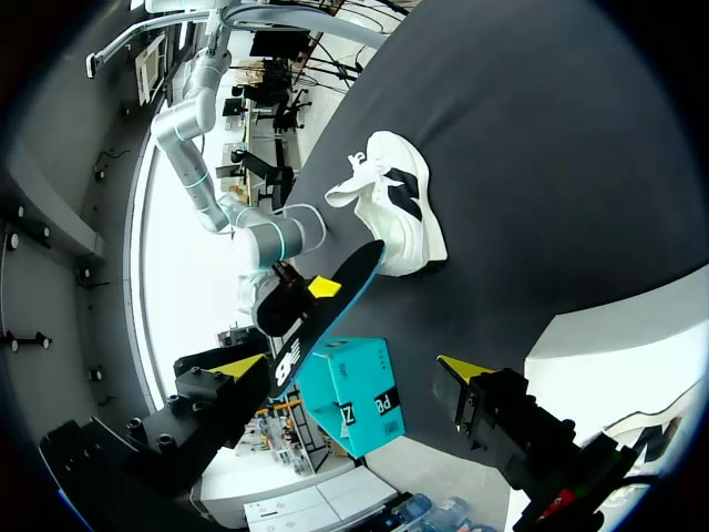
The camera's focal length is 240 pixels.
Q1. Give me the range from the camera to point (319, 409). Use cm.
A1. 78.7 centimetres

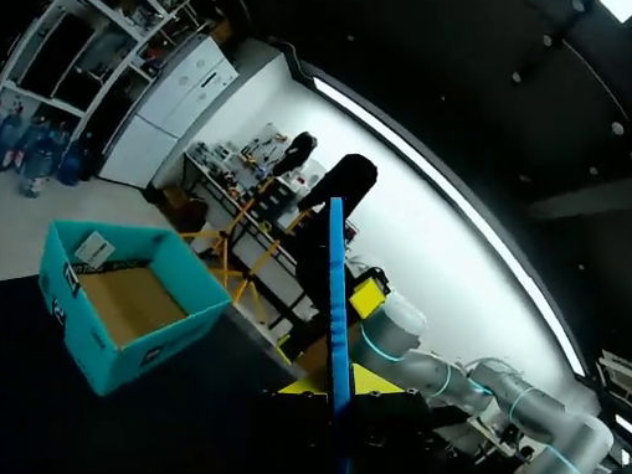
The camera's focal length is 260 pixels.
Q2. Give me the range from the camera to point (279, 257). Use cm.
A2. 324.6 centimetres

